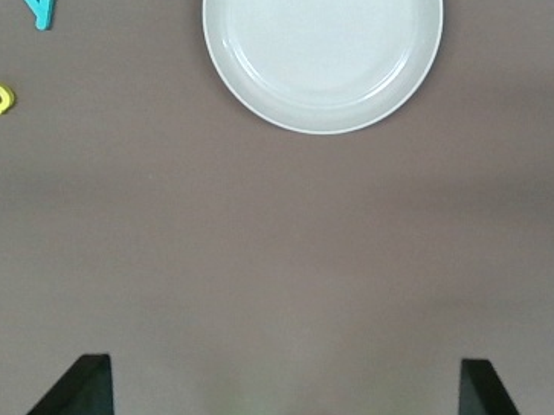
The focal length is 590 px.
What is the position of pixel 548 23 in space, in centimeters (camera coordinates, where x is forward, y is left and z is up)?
(48.0, -23.5, 15.9)

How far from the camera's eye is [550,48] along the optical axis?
1.604 ft

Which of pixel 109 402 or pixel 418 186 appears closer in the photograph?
pixel 109 402

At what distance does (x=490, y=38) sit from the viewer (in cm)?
49.0

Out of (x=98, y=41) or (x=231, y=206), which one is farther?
(x=231, y=206)

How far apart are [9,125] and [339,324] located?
37.7cm

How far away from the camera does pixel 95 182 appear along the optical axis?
58.3 cm

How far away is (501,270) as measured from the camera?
23.10 inches

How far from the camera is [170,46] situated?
51.9 cm

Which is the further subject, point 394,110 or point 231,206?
point 231,206

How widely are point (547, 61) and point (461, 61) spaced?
0.250 ft

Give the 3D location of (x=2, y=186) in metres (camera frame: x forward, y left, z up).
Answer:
(0.593, 0.264, 0.021)

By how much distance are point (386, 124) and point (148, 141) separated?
8.72 inches

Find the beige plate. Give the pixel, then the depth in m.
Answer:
(322, 11), 0.490 m

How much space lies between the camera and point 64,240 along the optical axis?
0.61 meters

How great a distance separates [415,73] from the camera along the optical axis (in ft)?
1.61

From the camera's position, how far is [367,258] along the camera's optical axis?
594 millimetres

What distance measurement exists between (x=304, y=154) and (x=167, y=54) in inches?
6.02
